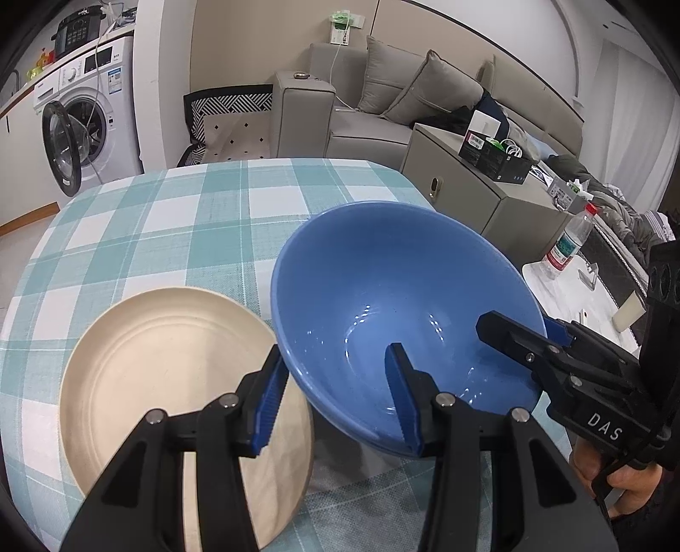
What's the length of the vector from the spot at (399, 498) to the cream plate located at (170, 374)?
about 197 mm
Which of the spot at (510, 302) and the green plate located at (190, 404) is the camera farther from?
not found
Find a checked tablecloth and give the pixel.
(170, 221)
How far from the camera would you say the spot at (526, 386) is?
about 115 mm
